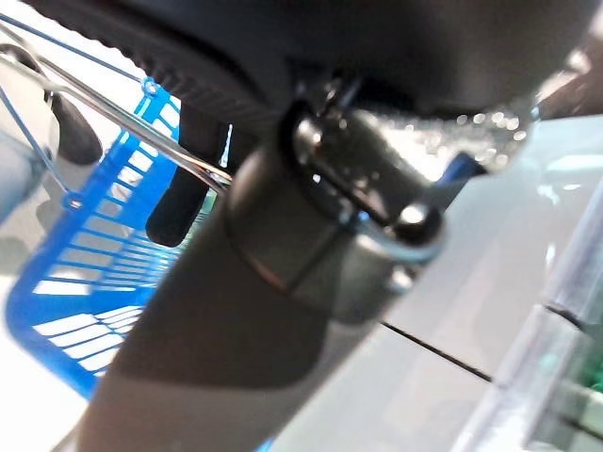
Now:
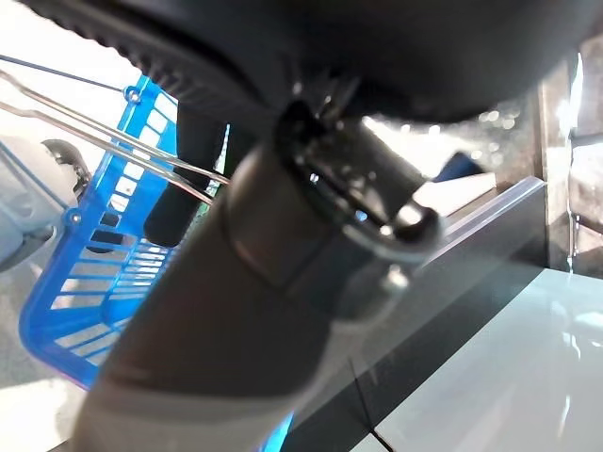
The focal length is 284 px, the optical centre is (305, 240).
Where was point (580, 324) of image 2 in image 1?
[548, 177]
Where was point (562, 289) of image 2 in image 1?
[531, 148]
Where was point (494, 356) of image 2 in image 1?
[467, 226]
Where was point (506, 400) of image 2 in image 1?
[480, 260]
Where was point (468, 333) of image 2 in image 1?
[442, 212]
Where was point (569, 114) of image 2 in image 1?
out of view
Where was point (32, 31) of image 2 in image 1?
out of view
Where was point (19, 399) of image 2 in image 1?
[32, 361]
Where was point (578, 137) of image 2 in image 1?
out of view
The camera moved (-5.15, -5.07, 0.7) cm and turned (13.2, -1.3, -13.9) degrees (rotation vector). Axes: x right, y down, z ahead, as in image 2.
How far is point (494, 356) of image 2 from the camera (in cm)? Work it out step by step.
Same point in image 1: (467, 226)
Lens distortion: small
With the camera's turn undone = (467, 226) rotated by (-13.2, 1.3, 13.9) degrees = (471, 334)
Shift in x = 471 - 494 = -23 px
Pixels from centre = 471 - 305 = 166 px
Depth = (focal length × move right - pixels from centre × move ahead) / shift = (284 × (-5.15) - 166 × 0.7) / (-23) = (-1462.6 - 116.2) / (-23) = -1578.8 / (-23) = 68.6 cm
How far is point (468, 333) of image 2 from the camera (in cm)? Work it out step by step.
Same point in image 1: (442, 212)
Lens distortion: small
With the camera's turn undone = (442, 212) rotated by (-13.2, 1.3, 13.9) degrees = (447, 313)
Shift in x = 447 - 468 = -21 px
Pixels from centre = 447 - 305 = 142 px
Depth = (focal length × move right - pixels from centre × move ahead) / shift = (284 × (-5.15) - 142 × 0.7) / (-21) = (-1462.6 - 99.4) / (-21) = -1562 / (-21) = 74.4 cm
